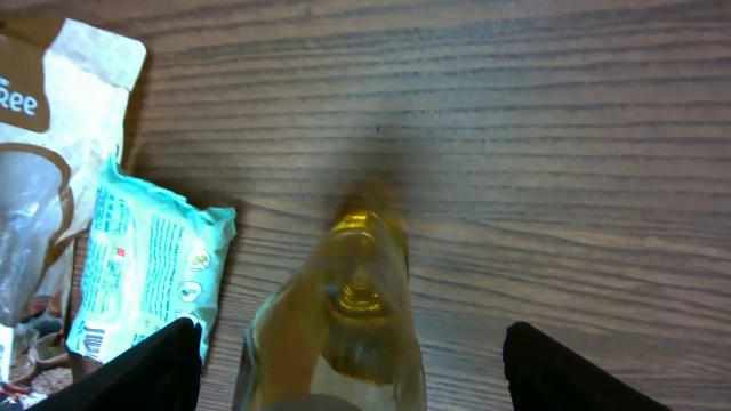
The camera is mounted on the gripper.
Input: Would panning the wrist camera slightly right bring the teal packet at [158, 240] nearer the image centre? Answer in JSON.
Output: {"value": "no"}
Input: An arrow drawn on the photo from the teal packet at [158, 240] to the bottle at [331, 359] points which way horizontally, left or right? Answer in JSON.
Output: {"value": "right"}
